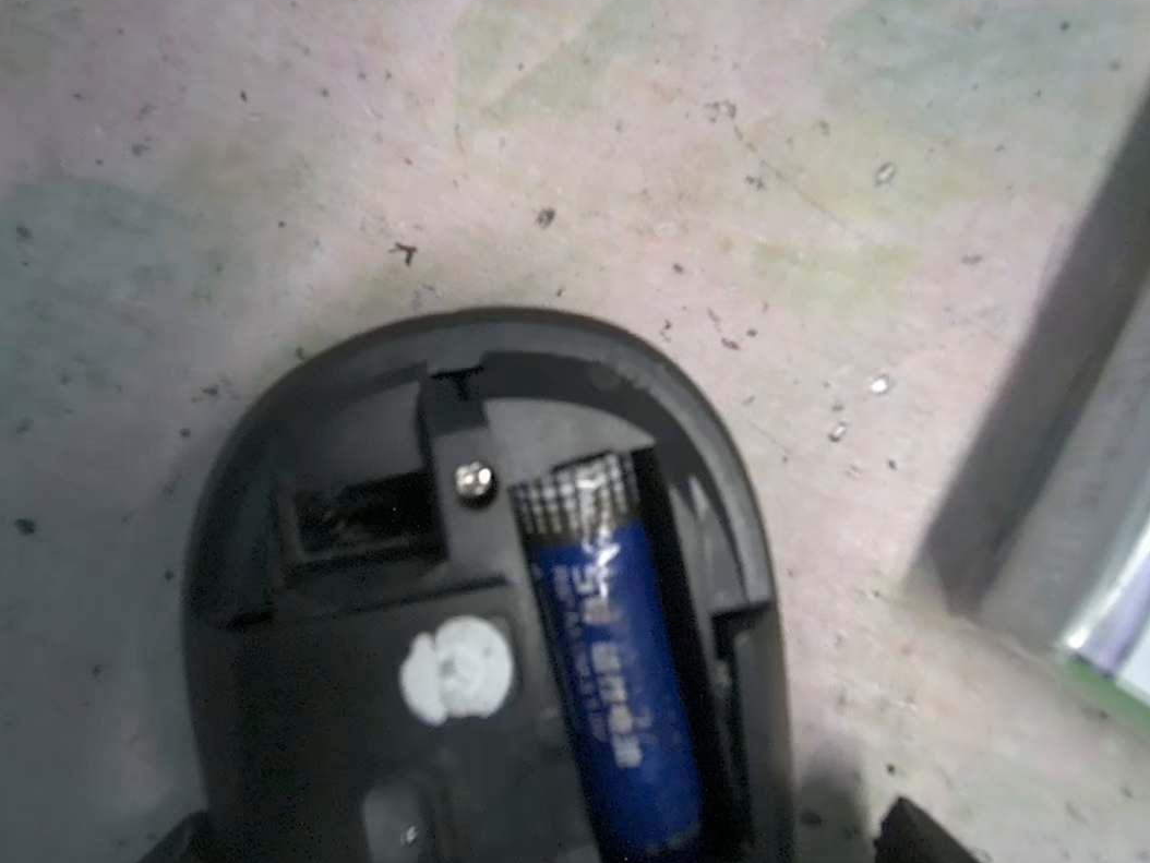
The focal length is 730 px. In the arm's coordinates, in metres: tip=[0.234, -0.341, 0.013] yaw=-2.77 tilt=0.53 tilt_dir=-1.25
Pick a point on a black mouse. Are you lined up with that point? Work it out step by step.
Black mouse: at (492, 610)
Going straight down, the gripper lands at: (552, 821)
Error right in the image ≈ -0.007 m
Error up in the image ≈ 0.029 m
Image right, in the arm's axes = (cos(yaw), sin(yaw)) = (cos(-2.77), sin(-2.77)) = (-0.932, -0.363)
Image up, in the arm's axes = (-sin(yaw), cos(yaw)) = (0.363, -0.932)
Move = error right × image right + error up × image up = -0.007 × (-0.932, -0.363) + 0.029 × (0.363, -0.932) = (0.017, -0.024) m
Goal = tip + move = (0.234, -0.341) + (0.017, -0.024) = (0.251, -0.365) m
Distance to move = √(0.017² + (-0.024)²) = 0.029 m
Lined up (within 0.02 m)? 0.029 ≥ 0.02, so no
